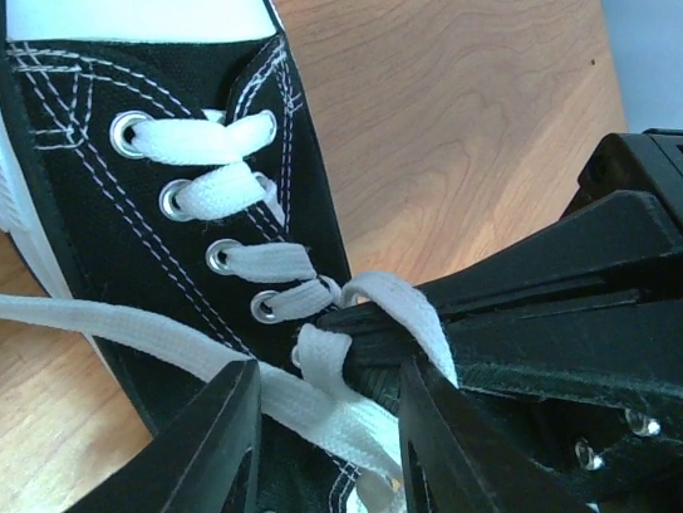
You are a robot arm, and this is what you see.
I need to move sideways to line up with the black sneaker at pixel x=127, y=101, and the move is 0.041 metres left.
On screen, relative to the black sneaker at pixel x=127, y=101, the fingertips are lower.
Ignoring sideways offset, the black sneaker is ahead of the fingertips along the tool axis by 0.026 metres.
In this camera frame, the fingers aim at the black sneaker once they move up.
